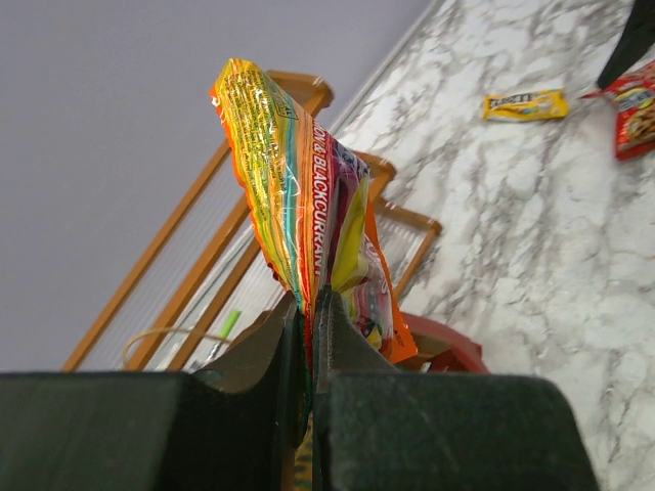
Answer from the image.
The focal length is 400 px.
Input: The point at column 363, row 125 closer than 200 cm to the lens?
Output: Yep.
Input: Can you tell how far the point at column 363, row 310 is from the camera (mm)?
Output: 174 mm.
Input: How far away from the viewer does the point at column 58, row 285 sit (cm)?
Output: 61 cm.
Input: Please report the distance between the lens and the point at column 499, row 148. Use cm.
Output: 66 cm.
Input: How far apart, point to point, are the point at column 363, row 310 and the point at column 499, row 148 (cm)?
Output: 59 cm.
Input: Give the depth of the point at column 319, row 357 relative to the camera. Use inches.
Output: 3 in.
